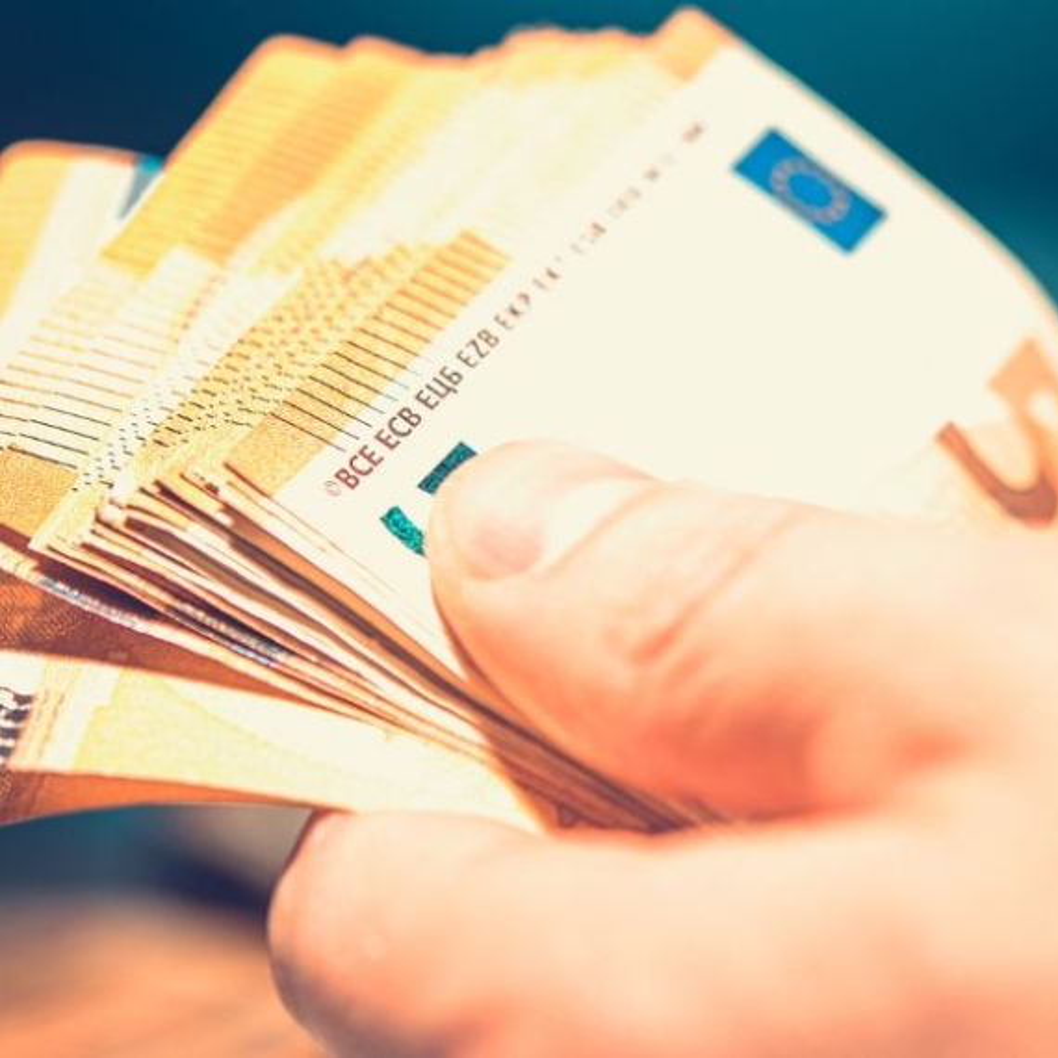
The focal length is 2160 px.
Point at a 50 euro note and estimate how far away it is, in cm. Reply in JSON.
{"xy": [709, 353], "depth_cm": 23.6}
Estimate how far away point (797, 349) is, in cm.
24.2
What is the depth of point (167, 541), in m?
0.197
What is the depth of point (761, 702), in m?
0.170
